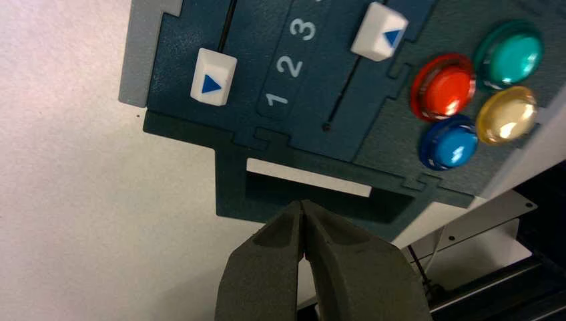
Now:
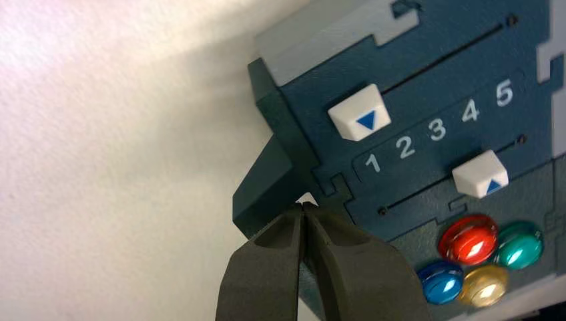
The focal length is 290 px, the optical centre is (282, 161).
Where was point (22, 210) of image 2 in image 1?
out of view
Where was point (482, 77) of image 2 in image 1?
out of view
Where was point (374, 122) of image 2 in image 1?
moved
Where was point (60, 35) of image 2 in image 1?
out of view
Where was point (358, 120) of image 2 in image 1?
moved
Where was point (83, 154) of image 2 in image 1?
out of view
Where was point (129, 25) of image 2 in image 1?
out of view
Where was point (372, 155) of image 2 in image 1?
moved
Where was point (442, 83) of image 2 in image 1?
out of view
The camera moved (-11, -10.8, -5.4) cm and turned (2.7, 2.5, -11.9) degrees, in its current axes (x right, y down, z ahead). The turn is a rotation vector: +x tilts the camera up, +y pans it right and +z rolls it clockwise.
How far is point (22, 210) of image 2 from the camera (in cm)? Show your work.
Match in image 1: out of view, so can't triangulate
Estimated depth: about 20.2 cm
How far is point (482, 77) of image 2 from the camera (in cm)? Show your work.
Match in image 1: out of view, so can't triangulate
Estimated depth: about 11.0 cm
